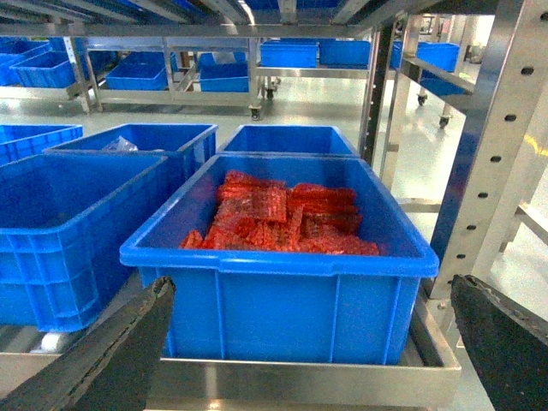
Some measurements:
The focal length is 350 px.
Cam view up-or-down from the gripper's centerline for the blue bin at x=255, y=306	down
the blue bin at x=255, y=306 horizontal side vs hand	left
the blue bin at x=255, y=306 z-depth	0.388 metres
